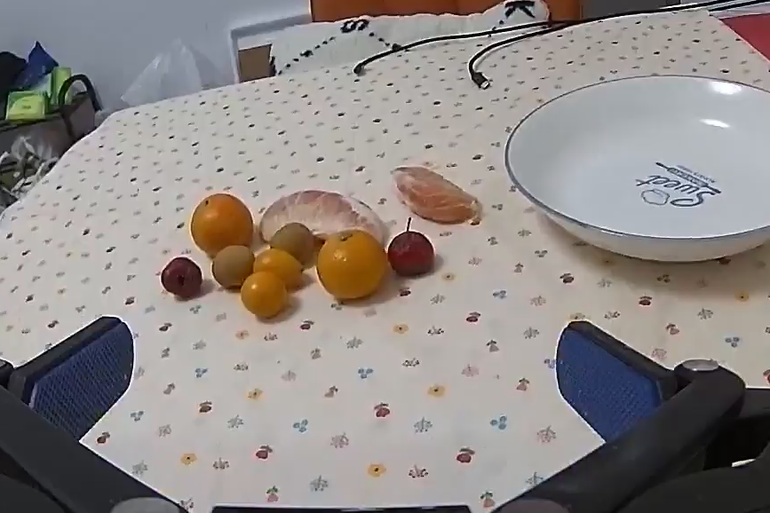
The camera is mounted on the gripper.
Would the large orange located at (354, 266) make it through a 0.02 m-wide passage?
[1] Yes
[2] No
2

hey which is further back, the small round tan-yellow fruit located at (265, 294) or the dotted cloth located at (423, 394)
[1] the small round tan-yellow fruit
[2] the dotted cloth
1

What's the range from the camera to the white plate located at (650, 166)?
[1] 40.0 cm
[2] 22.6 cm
1

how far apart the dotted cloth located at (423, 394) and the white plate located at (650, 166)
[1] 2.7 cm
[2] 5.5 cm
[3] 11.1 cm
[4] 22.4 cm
4

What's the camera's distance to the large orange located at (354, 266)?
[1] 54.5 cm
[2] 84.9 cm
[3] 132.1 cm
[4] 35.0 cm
4

